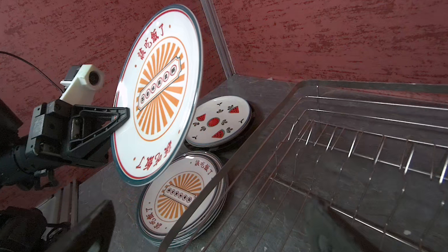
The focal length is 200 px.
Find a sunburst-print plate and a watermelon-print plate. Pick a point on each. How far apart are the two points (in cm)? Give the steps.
Sunburst-print plate: pixel (159, 82), depth ≈ 21.8 cm
Watermelon-print plate: pixel (221, 117), depth ≈ 58.7 cm
Difference in the image plane ≈ 11.7 cm
Depth difference = 58.7 - 21.8 = 36.9 cm
Total distance = sqrt(difference in the image plane^2 + depth difference^2) = sqrt(11.7^2 + 36.9^2) = 38.7 cm
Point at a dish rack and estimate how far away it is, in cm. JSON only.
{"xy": [390, 158], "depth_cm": 33.2}
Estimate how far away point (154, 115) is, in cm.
21.1
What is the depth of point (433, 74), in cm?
39.2
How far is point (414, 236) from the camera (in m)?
0.24
